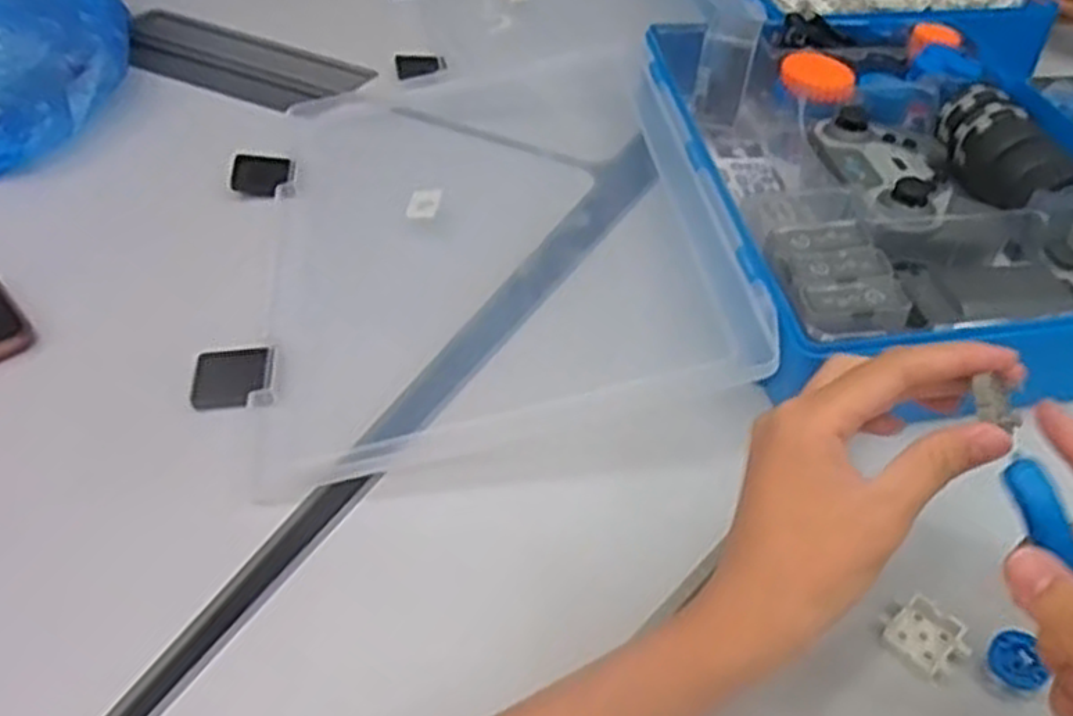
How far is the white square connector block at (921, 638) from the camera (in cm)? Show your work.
Endpoints: (900, 606), (960, 662)
Actual size ≈ 3.5 cm
Size in pixels = √((960 - 900)² + (662 - 606)²) = 82 px
Focal length ≈ 940 px
Distance = focal length · actual size / size in pixels = 940 · 3.5 / 82 = 40.1 cm
